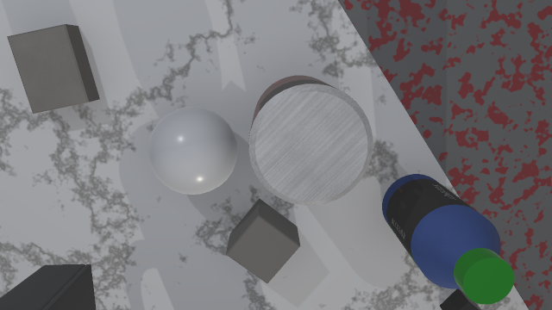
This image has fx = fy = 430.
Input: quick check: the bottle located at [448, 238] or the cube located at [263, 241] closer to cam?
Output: the bottle
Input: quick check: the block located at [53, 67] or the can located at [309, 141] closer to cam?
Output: the can
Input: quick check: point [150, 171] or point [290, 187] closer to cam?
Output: point [290, 187]
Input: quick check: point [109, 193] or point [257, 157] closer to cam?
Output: point [257, 157]
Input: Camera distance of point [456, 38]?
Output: roughly 13.7 inches
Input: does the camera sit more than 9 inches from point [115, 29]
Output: yes
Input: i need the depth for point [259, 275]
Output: roughly 13.6 inches
